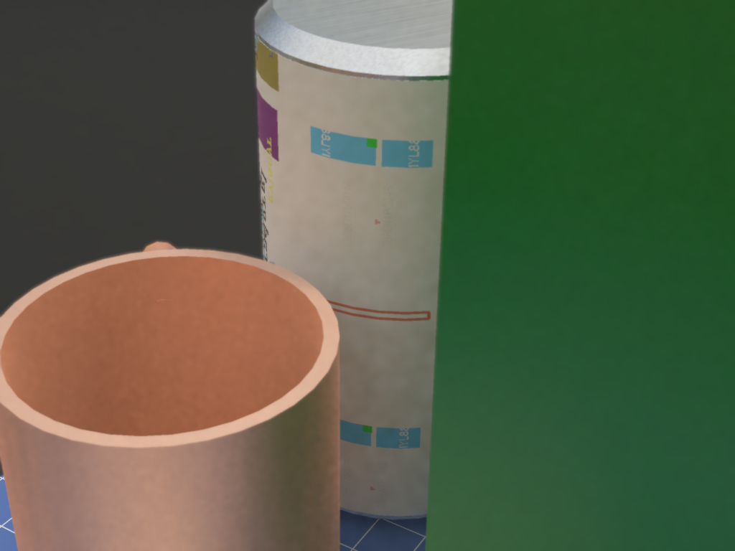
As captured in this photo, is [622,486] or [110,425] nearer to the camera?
[622,486]

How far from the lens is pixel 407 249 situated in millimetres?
250

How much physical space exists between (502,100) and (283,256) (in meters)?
0.123

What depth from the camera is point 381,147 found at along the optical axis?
238 millimetres

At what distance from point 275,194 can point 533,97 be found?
0.120 m

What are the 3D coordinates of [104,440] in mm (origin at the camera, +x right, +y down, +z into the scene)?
(-44, 28, 199)

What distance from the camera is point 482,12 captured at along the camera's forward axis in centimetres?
14.6

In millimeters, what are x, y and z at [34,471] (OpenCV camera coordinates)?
(-59, 34, 209)

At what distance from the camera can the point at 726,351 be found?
0.154m

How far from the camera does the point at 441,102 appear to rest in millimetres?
234

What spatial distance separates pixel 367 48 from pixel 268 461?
8.2cm

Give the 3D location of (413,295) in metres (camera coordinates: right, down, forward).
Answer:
(0.010, 0.004, 0.256)

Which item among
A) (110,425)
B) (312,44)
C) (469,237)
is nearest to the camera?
(469,237)

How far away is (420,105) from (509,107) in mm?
85

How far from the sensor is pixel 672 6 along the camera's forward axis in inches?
5.35

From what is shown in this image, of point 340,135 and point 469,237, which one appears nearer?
point 469,237

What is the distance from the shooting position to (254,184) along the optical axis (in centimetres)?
246.8

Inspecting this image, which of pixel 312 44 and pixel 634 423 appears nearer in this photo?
pixel 634 423

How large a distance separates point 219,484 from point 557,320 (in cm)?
7.4

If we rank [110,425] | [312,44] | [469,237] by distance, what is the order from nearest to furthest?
[469,237] < [312,44] < [110,425]

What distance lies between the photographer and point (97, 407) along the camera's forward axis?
263 mm

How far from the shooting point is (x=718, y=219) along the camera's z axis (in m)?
0.146
